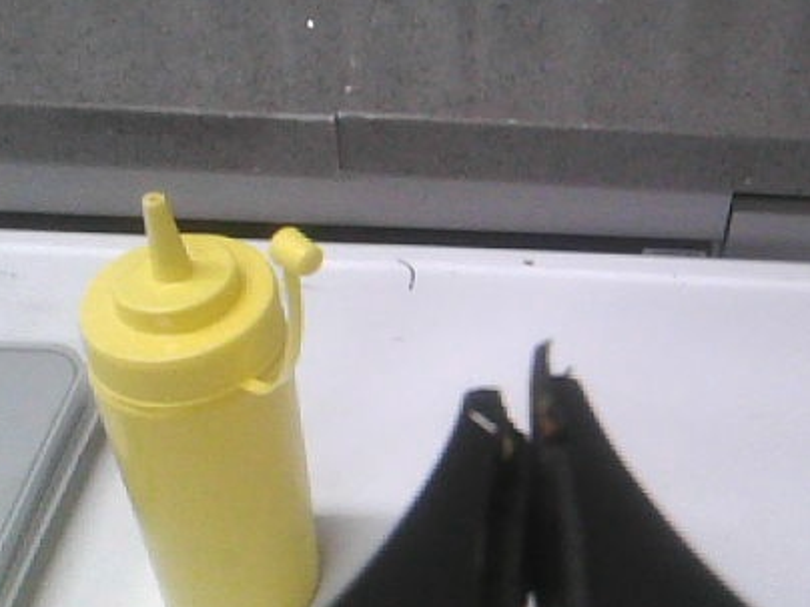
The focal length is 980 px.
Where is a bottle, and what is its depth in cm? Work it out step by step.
Pixel: (189, 339)
Endpoints: (103, 420), (300, 423)
Size in the image = √((300 − 103)² + (423 − 420)²) = 197 px
Real size ≈ 6.3 cm
Distance = focal length × real size / size in the image = 980 × 6.3 / 197 = 31.3 cm
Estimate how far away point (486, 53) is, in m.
0.589
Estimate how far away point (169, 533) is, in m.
0.338
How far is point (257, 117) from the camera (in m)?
0.526
